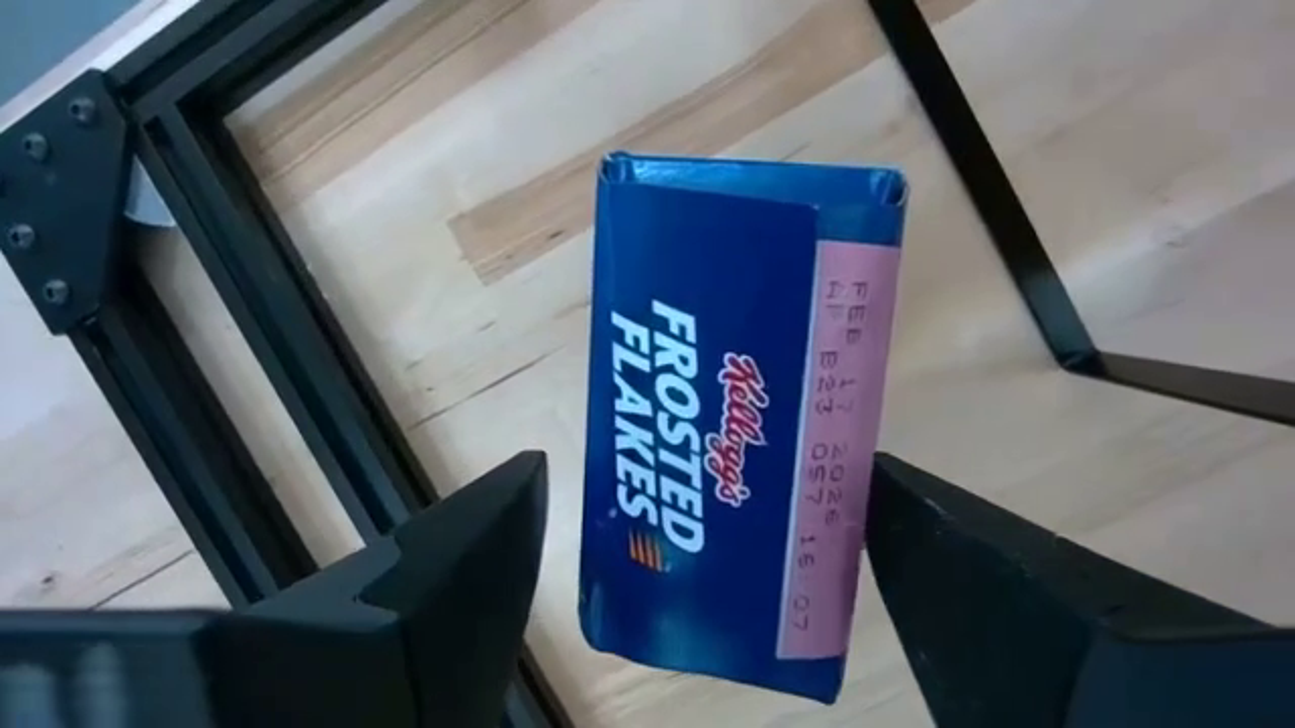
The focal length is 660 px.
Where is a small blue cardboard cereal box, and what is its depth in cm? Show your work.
Location: (743, 245)
Edge pixels: (724, 677), (753, 162)
Apparent size = sqrt((753 - 724)**2 + (677 - 162)**2) = 516 px
Real size ~ 6.8 cm
Depth = focal length * real size / apparent size = 660 * 6.8 / 516 = 8.7 cm
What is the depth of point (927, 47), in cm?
19.0
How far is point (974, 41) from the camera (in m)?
0.188
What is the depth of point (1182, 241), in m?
0.188
